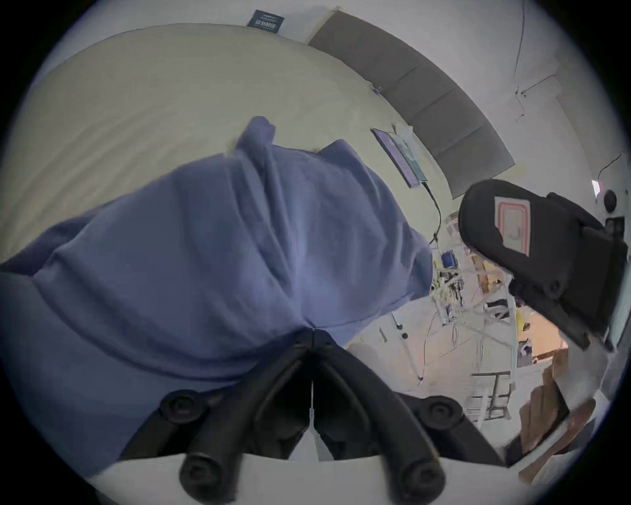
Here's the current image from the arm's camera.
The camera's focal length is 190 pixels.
I want to know how far the spot at pixel [204, 150] is from the camera. 4.6 inches
camera to the spot at pixel [236, 136] distance pls 5.5 inches
Is the spot at pixel [171, 166] nearer the camera than the spot at pixel [441, 254], or is it the reverse? the spot at pixel [171, 166]
